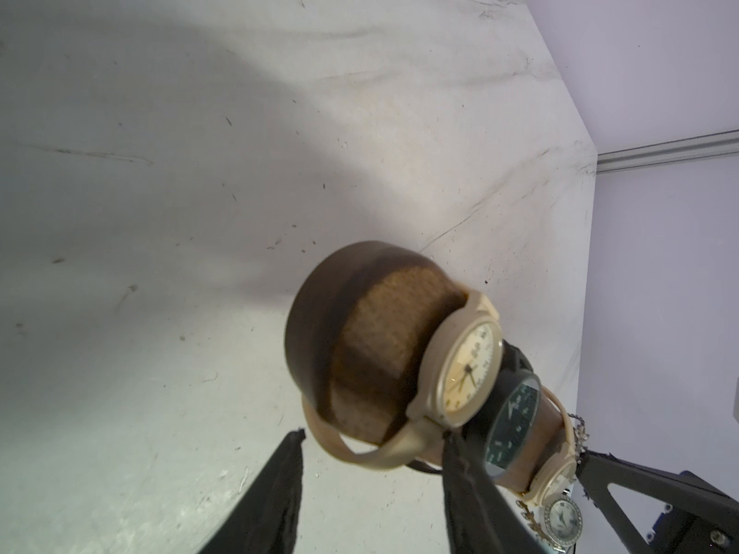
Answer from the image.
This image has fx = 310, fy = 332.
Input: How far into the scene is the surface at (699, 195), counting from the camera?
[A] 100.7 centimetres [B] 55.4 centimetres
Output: [B] 55.4 centimetres
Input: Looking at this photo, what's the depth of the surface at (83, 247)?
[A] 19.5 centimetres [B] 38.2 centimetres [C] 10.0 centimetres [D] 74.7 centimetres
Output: [C] 10.0 centimetres
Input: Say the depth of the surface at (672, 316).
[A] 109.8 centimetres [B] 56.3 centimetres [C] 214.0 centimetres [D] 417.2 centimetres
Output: [B] 56.3 centimetres
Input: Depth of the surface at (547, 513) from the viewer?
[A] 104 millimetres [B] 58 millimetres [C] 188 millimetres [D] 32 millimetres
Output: [C] 188 millimetres
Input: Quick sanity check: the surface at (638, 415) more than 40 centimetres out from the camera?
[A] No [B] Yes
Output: [B] Yes
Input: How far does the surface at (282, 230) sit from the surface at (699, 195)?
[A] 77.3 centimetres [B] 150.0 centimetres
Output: [A] 77.3 centimetres
